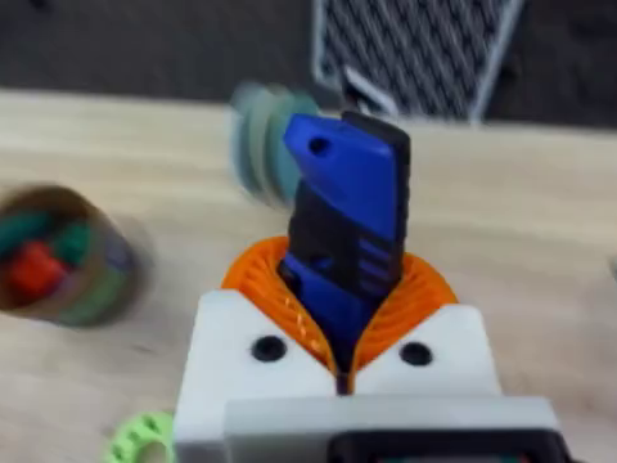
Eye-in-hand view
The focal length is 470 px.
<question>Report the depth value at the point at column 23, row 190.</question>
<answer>About 0.51 m.</answer>
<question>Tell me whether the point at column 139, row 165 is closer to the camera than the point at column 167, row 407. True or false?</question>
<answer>False.</answer>
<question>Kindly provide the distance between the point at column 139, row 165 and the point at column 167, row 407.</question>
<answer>About 0.30 m.</answer>
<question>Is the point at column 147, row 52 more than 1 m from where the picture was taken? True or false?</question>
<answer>True.</answer>
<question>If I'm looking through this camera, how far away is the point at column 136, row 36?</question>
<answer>About 1.98 m.</answer>
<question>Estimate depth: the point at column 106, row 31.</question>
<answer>About 2.01 m.</answer>
